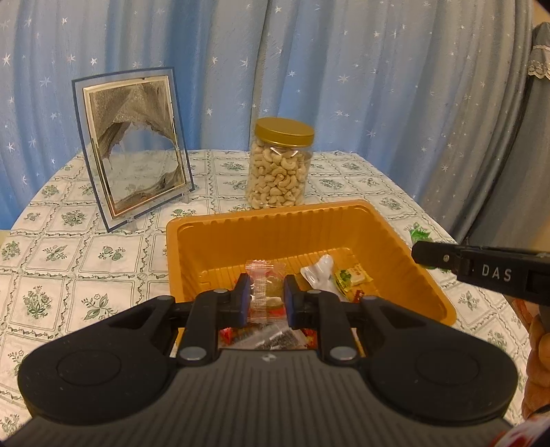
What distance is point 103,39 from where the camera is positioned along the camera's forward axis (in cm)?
39.8

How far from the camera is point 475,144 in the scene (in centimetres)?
87.0

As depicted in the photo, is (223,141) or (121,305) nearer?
(121,305)

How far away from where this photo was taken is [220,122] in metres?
0.591

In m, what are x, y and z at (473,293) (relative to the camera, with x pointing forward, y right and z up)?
(0.307, 0.339, -0.126)

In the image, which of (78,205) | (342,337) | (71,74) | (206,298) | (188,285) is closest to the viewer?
(342,337)

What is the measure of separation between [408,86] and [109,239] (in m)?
0.936

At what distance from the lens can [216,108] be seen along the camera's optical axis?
0.566m

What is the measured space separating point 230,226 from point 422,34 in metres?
0.882

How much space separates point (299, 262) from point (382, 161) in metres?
0.720

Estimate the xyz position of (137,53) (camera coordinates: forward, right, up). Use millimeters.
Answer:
(456, -310, 388)

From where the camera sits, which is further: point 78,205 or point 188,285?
point 78,205

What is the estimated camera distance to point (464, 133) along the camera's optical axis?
2.882ft

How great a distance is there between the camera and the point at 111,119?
0.931 feet

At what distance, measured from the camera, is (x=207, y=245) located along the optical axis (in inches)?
11.40

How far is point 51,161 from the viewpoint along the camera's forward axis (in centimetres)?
53.3

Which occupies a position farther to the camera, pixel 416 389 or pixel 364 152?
pixel 364 152

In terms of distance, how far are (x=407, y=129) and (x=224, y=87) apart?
2.156 ft

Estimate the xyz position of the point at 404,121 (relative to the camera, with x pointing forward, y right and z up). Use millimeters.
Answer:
(782, 491, 345)

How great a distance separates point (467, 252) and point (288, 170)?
291 mm

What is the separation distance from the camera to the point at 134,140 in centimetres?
32.3

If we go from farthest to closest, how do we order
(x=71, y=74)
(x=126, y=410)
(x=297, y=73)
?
(x=297, y=73) > (x=71, y=74) > (x=126, y=410)

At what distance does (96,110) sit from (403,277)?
448mm
